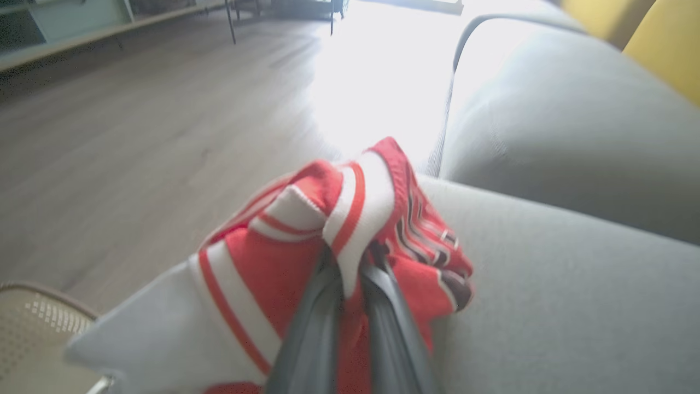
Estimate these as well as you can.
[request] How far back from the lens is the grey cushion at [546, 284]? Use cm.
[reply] 20.0
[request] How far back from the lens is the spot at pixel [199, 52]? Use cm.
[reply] 146.6
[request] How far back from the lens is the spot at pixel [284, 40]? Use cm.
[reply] 167.0
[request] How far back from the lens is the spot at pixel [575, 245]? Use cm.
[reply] 23.0
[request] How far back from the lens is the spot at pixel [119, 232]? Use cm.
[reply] 65.2
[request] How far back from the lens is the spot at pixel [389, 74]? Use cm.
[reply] 138.5
